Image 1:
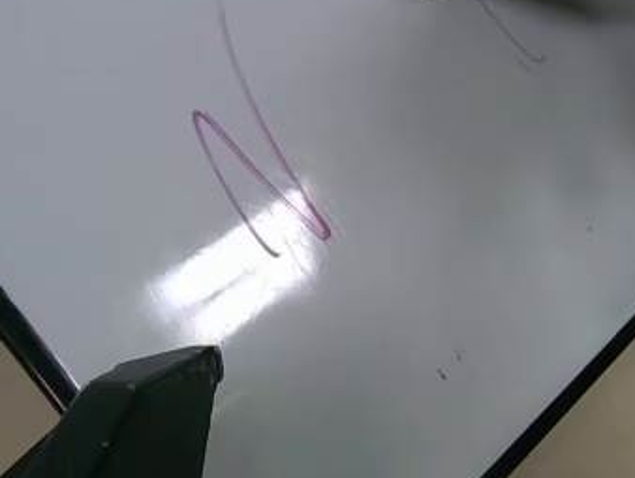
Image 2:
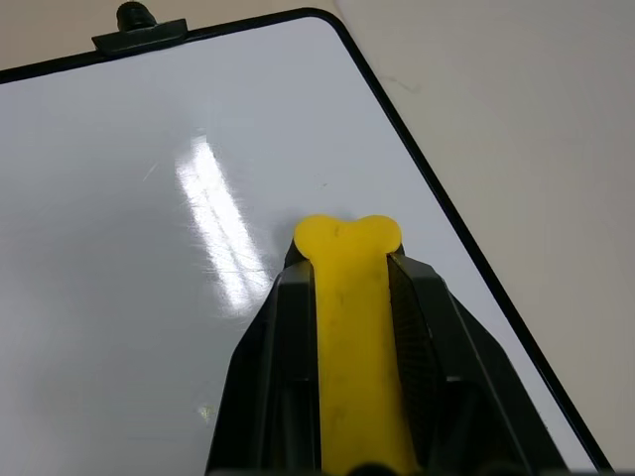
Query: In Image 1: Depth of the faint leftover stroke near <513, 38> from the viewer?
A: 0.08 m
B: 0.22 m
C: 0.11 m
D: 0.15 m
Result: B: 0.22 m
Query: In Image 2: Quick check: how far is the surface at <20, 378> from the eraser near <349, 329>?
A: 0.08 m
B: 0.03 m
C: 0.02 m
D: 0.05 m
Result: A: 0.08 m
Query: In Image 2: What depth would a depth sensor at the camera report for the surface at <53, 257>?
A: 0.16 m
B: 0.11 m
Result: B: 0.11 m
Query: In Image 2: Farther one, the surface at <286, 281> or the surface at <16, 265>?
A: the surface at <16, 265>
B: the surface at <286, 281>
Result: A: the surface at <16, 265>
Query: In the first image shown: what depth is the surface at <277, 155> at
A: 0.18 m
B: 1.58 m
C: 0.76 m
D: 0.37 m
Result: A: 0.18 m
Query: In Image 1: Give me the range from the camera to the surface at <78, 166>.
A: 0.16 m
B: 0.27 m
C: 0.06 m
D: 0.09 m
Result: A: 0.16 m
